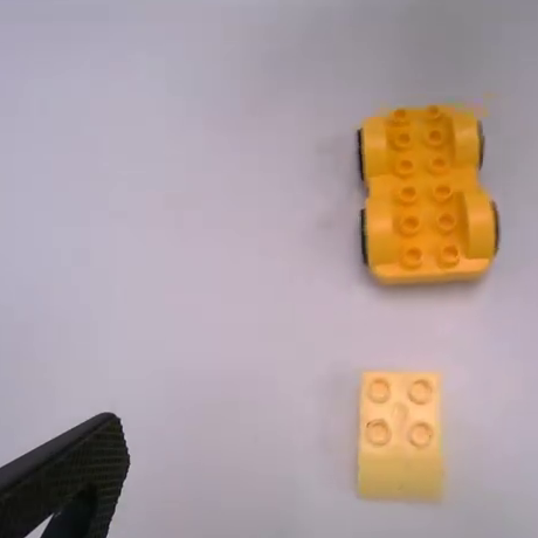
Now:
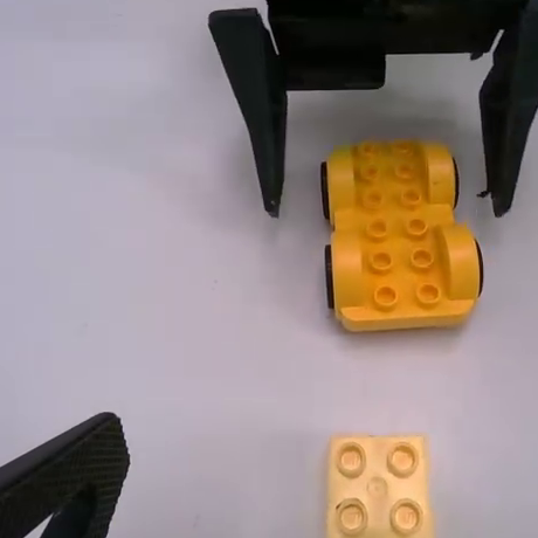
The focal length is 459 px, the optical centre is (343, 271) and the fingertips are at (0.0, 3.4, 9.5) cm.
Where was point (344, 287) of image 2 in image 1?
[377, 248]
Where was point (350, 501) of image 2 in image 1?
[377, 420]
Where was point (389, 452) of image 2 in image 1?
[410, 385]
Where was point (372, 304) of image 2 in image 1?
[401, 263]
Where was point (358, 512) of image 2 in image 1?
[383, 429]
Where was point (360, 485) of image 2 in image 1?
[386, 409]
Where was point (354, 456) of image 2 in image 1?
[382, 387]
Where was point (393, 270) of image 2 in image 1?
[420, 232]
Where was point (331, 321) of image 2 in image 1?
[364, 274]
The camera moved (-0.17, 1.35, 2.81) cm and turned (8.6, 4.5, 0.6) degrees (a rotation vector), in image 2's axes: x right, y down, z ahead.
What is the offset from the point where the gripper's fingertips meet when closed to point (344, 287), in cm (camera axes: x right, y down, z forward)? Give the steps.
Same point in image 1: (377, 248)
Lens distortion: small
With the camera's turn undone = (377, 248) rotated by (-8.6, -4.5, -0.6) degrees = (341, 317)
Parallax in y = 317 - 287 = 30 px
Pixels from centre = 317 - 271 = 46 px
Depth = (focal length · move down - pixels from centre · move ahead) / parallax = (459 · 1.35 - 46 · 2.81) / 30 = (619.65 - 129.26) / 30 = 490.39 / 30 = 16.3 cm
Right of the camera = (x - centre x) · depth / focal length = (344 - 343) · 16.3 / 459 = 0.0 cm
Down from the camera = (y - centre y) · depth / focal length = (287 - 271) · 16.3 / 459 = 0.6 cm
From the fingertips = (right, down, depth) - fingertips = (0.0, 0.6, 16.3) - (0.0, 3.4, 9.5) = (0.0, -2.8, 6.8) cm
Would closing now pinch that exact spot? no
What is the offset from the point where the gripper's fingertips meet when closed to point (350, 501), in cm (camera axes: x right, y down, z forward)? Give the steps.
Same point in image 1: (377, 420)
Lens distortion: small
With the camera's turn undone = (377, 420) rotated by (-8.6, -4.5, -0.6) degrees = (344, 500)
Parallax in x = 344 - 350 = -6 px, too small to triangulate
Estimated depth ≈ 13.4 cm
Right of the camera = (x - centre x) · depth / focal length = (350 - 343) · 13.4 / 459 = 0.2 cm
Down from the camera = (y - centre y) · depth / focal length = (501 - 271) · 13.4 / 459 = 6.7 cm
From the fingertips = (right, down, depth) - fingertips = (0.2, 6.7, 13.4) - (0.0, 3.4, 9.5) = (0.2, 3.3, 3.9) cm
Would closing now pinch that exact spot? no
